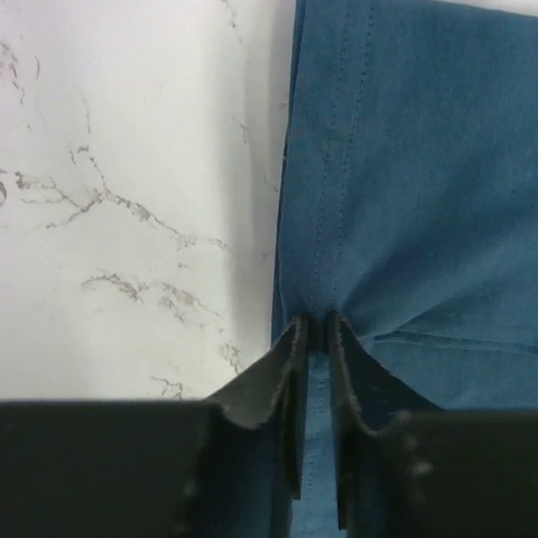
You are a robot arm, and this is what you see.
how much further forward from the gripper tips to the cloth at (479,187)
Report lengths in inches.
Around 1.1 in to go.

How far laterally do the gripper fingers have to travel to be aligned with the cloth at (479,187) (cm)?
From here, 5.2 cm right.

